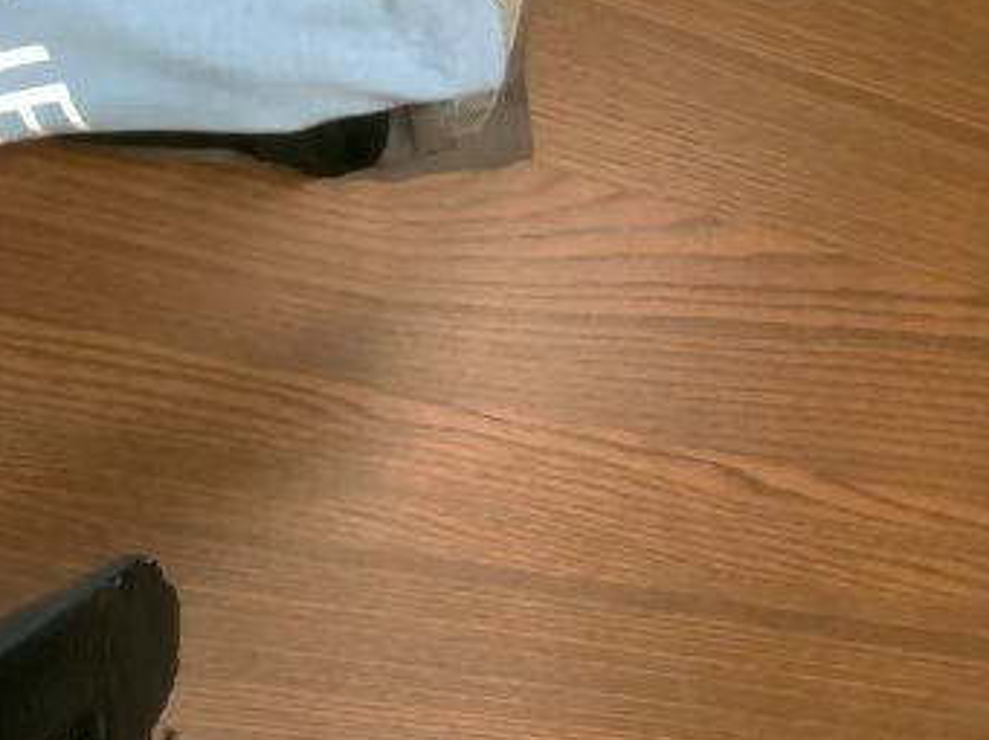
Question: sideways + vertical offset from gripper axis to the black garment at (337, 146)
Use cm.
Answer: Left: 11.7 cm, then down: 4.7 cm

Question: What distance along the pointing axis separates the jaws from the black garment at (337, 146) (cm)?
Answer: 29.2 cm

